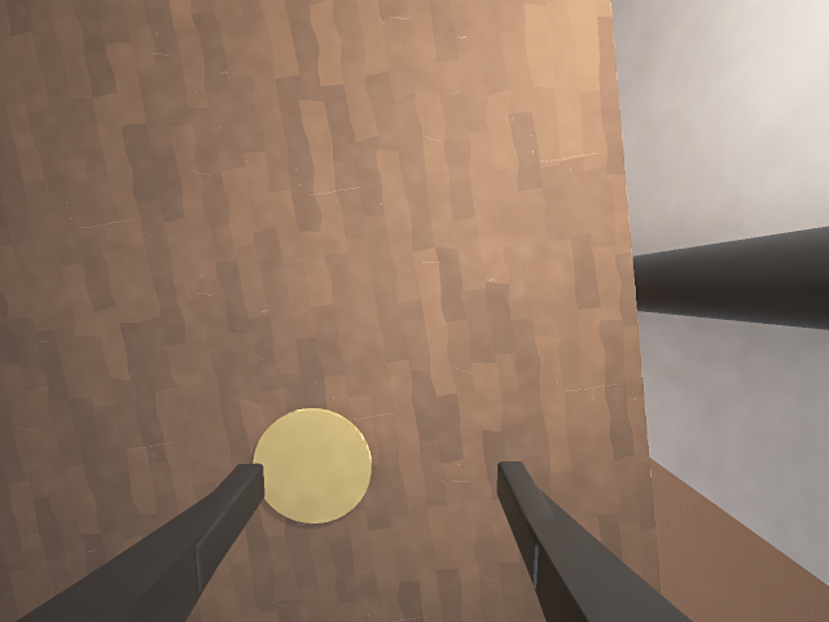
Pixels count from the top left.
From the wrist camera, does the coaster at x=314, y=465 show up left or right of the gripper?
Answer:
left
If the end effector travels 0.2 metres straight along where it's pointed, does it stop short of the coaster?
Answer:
no
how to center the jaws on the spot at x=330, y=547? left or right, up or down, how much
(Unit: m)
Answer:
0.059 metres to the left / 0.161 metres down
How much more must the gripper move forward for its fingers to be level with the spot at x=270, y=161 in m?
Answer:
0.151 metres
